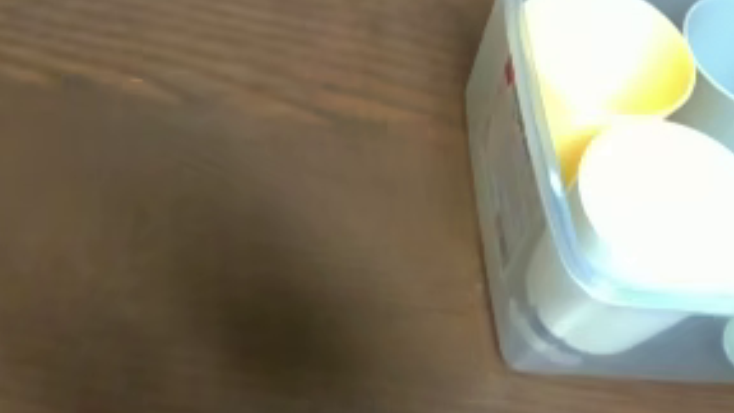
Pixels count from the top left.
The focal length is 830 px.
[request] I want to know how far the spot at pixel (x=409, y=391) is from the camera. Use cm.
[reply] It's 35.4 centimetres away.
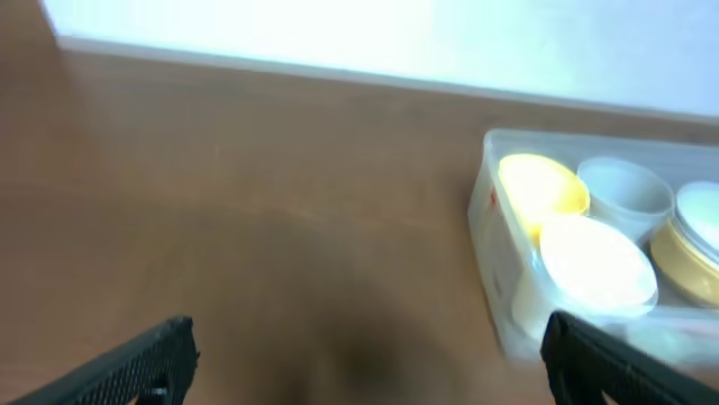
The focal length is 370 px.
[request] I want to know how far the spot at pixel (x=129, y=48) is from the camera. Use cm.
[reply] It's 60.0 centimetres away.
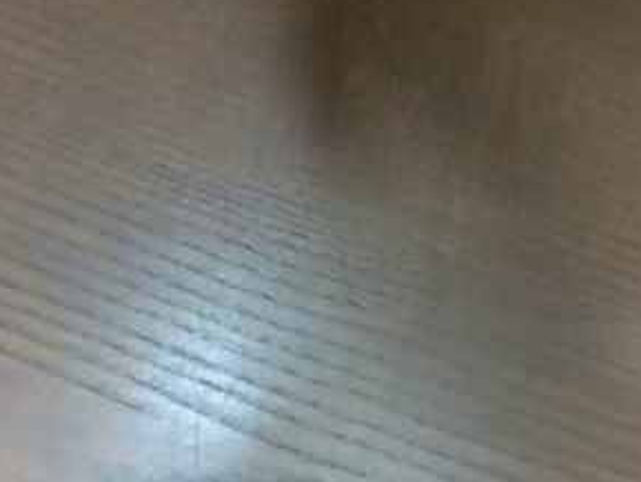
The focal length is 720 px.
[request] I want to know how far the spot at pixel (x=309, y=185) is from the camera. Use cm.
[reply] It's 21.4 centimetres away.
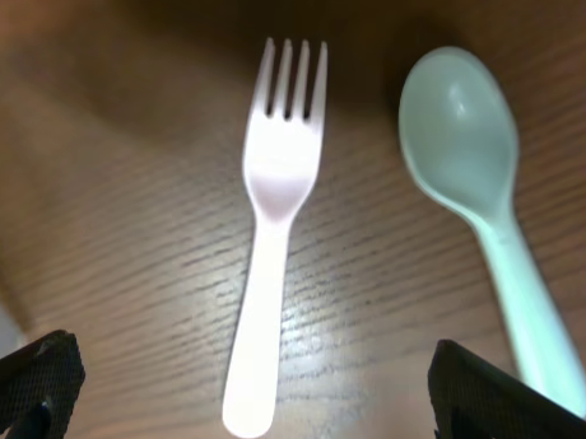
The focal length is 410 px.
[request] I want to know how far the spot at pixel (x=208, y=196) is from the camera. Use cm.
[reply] It's 14.8 centimetres away.
